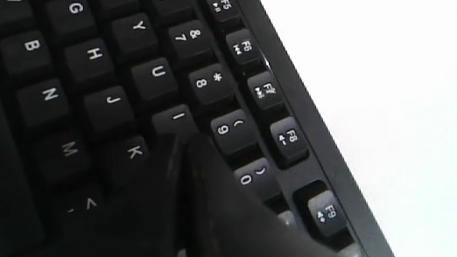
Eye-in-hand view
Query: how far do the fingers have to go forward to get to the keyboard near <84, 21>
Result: 0.052 meters.
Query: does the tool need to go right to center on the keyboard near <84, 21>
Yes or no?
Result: No.
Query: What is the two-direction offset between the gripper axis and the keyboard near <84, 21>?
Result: Left by 0.035 meters, up by 0.034 meters.
